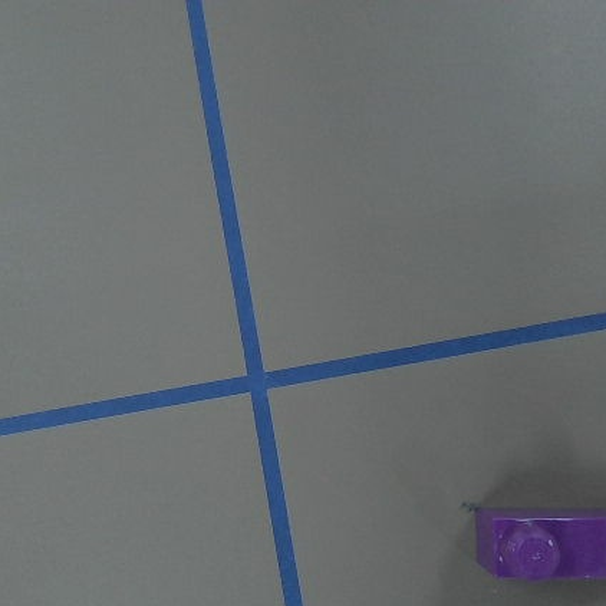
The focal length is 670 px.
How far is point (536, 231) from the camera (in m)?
0.398
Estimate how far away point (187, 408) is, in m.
0.394
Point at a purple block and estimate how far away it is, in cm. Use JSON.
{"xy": [521, 544], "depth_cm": 32.6}
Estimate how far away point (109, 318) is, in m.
0.400
